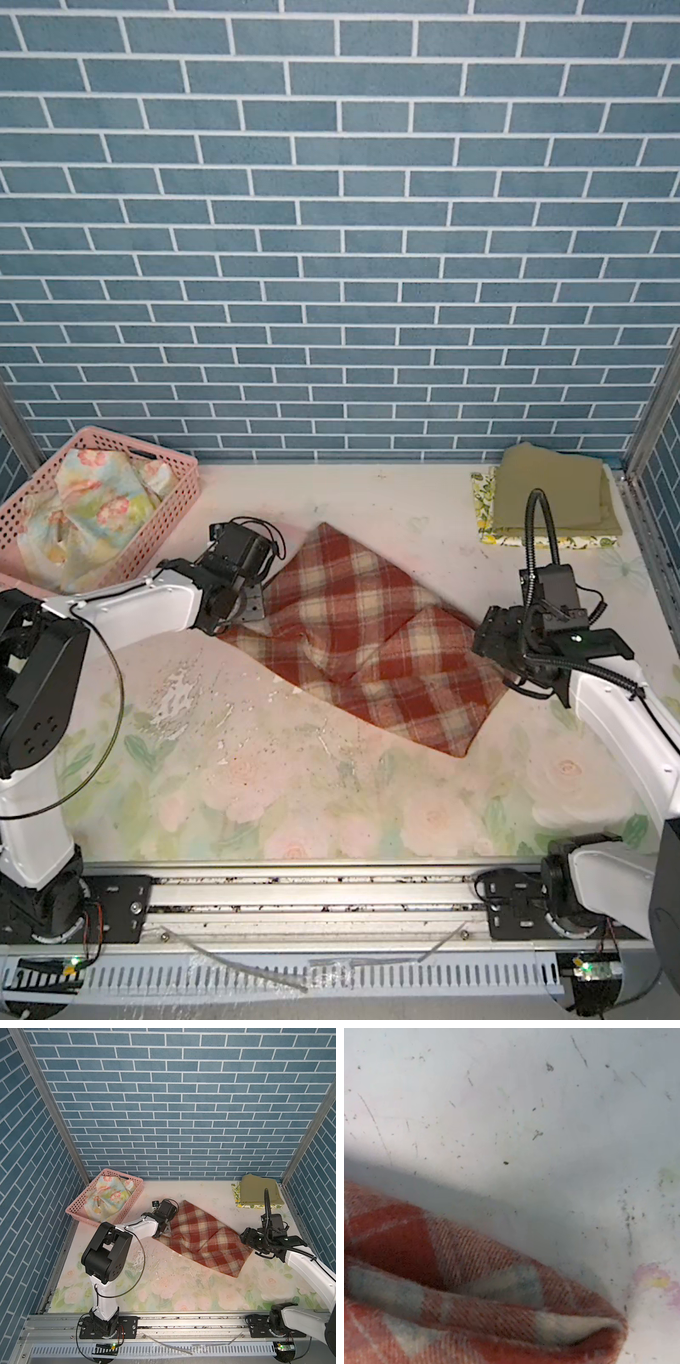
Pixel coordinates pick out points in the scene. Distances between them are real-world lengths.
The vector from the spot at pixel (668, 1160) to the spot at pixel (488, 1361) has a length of 11.8 cm.
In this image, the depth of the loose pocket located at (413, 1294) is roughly 13.7 cm.
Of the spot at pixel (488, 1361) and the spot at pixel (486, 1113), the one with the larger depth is the spot at pixel (486, 1113).
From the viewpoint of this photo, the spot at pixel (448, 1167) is 19.8 cm away.
